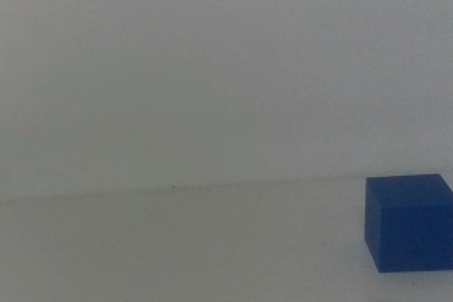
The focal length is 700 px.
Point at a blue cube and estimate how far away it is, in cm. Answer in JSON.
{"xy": [410, 221], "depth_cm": 46.6}
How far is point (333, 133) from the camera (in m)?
0.61
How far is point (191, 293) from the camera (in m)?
0.49
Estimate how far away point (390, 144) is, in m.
0.61
